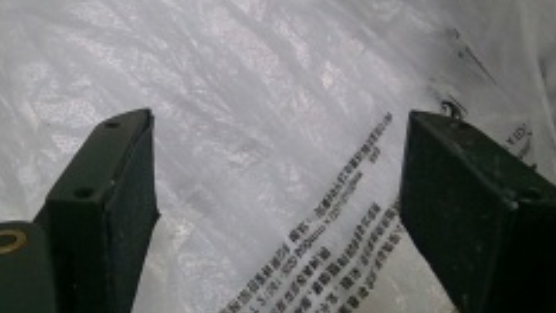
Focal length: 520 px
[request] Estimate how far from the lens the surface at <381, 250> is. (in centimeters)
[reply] 16.7cm
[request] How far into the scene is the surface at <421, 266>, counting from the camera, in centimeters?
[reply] 17.0cm
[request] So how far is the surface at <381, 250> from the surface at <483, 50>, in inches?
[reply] 4.6in
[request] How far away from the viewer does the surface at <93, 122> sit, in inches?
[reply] 5.7in
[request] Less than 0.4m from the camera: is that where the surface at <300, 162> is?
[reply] Yes
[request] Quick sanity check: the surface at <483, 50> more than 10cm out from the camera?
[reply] Yes
